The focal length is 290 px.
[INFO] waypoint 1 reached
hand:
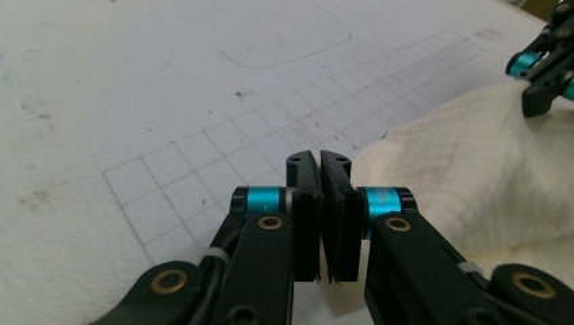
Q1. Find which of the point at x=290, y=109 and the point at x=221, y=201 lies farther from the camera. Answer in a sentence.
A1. Of the point at x=290, y=109 and the point at x=221, y=201, the one farther from the camera is the point at x=290, y=109.

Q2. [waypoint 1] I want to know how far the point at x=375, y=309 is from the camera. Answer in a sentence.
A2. From where the picture was taken, the point at x=375, y=309 is about 7.1 centimetres away.

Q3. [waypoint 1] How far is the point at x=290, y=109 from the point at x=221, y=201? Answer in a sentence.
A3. In the real scene, the point at x=290, y=109 and the point at x=221, y=201 are separated by 9.0 centimetres, point to point.

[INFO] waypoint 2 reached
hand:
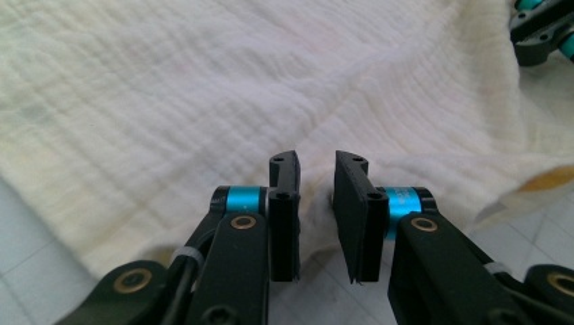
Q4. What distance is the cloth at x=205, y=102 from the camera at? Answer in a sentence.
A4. The picture puts the cloth at x=205, y=102 at a depth of 14.0 centimetres.

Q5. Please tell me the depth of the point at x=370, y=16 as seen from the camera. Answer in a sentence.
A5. From where the picture was taken, the point at x=370, y=16 is about 19.4 centimetres away.

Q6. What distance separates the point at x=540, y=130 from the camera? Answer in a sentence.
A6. The camera sees the point at x=540, y=130 at a depth of 17.1 centimetres.

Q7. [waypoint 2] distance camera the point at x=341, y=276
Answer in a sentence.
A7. The estimated depth of the point at x=341, y=276 from the camera is 11.5 centimetres.

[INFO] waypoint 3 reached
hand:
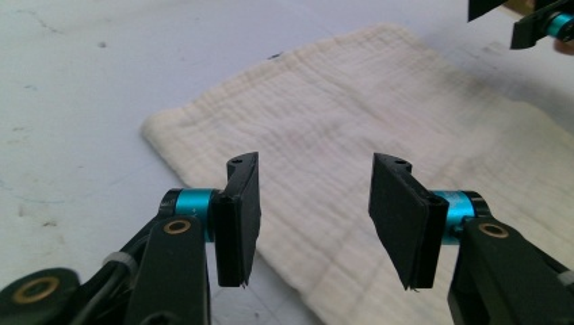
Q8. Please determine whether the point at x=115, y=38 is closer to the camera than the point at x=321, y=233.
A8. no

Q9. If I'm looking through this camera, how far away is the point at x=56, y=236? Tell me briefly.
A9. The depth of the point at x=56, y=236 is 13.1 centimetres.

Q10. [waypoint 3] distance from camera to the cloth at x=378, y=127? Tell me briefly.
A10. The cloth at x=378, y=127 is at a depth of 23.0 centimetres.

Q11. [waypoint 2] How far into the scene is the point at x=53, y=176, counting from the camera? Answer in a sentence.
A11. In camera coordinates, the point at x=53, y=176 has a depth of 11.2 centimetres.

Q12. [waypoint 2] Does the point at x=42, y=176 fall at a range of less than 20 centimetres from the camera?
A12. yes

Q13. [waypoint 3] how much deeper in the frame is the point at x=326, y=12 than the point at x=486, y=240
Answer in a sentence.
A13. The point at x=326, y=12 is more remote from the camera than the point at x=486, y=240 by 25.8 centimetres.

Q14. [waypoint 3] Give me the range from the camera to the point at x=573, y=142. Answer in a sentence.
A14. From where the picture was taken, the point at x=573, y=142 is about 27.5 centimetres away.

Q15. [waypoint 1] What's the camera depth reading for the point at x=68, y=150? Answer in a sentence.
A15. From the lens, the point at x=68, y=150 is about 15.4 centimetres away.

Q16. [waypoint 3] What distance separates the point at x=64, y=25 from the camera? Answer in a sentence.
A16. The z-distance from the camera to the point at x=64, y=25 is 21.7 centimetres.

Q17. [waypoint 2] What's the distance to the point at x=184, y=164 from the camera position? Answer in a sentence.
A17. The distance from the camera to the point at x=184, y=164 is 12.4 centimetres.

